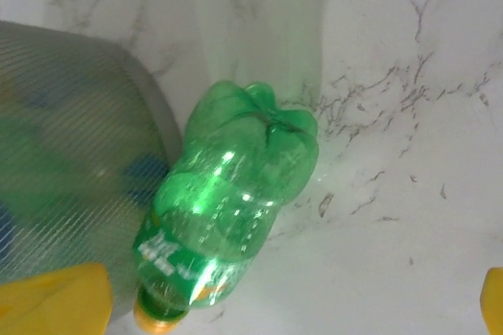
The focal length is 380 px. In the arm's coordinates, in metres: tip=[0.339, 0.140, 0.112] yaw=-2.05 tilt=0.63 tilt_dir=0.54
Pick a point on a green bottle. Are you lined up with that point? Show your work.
Green bottle: at (228, 196)
Where the gripper would land if lowered straight down: (409, 197)
Error right in the picture ≈ -0.062 m
Error up in the picture ≈ 0.004 m
Picture right, in the arm's axes = (cos(yaw), sin(yaw)) = (cos(-2.05), sin(-2.05)) = (-0.461, -0.887)
Picture up, in the arm's axes = (-sin(yaw), cos(yaw)) = (0.887, -0.461)
Move = error right × picture right + error up × picture up = -0.062 × (-0.461, -0.887) + 0.004 × (0.887, -0.461) = (0.032, 0.053) m
New position = tip + move = (0.339, 0.140) + (0.032, 0.053) = (0.371, 0.193) m
Distance to move = √(0.032² + 0.053²) = 0.062 m
Lined up (within 0.02 m)? 0.062 ≥ 0.02, so no
